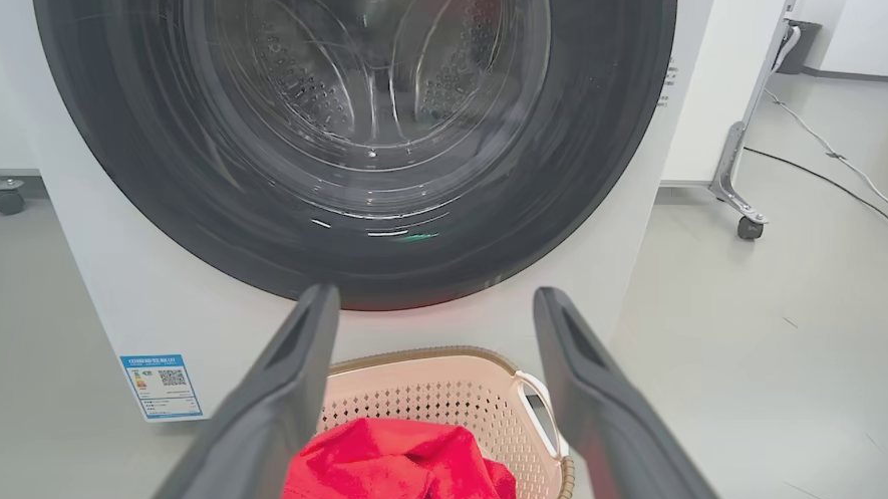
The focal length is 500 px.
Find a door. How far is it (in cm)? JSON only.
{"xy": [353, 68], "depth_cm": 46.2}
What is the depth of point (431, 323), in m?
0.57
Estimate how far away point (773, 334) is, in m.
0.85
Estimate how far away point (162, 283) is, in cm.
49.7
